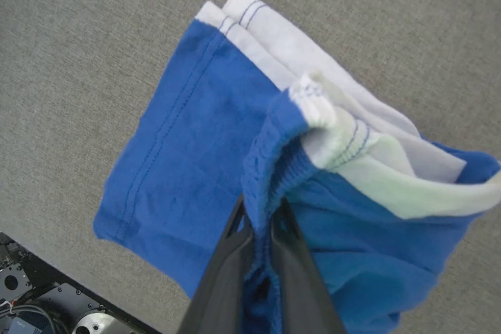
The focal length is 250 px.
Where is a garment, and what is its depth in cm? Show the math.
Position in the image: (244, 106)
Edges: (143, 114), (441, 272)
Size in pixels = √((441 − 143)² + (272 − 114)²) = 337 px
Real size ≈ 18.6 cm
Depth = focal length × real size ÷ size in pixels = 250 × 18.6 ÷ 337 = 13.8 cm
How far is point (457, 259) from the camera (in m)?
0.159
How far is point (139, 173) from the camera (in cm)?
15.3
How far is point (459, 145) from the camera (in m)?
0.153
